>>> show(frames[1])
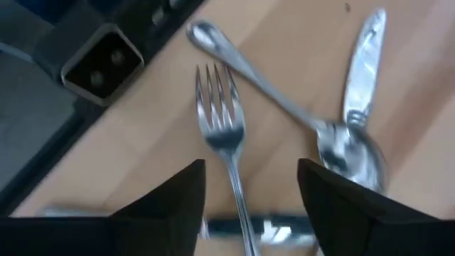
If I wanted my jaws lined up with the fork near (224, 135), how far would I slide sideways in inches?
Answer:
Left: 0.5 inches.
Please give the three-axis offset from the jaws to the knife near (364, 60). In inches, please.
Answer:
Right: 3.4 inches, up: 1.7 inches, forward: 2.8 inches.
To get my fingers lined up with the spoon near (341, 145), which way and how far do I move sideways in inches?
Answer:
Right: 2.5 inches.
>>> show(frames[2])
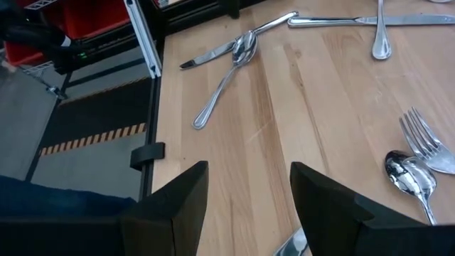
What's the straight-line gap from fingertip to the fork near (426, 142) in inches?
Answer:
9.1 inches.
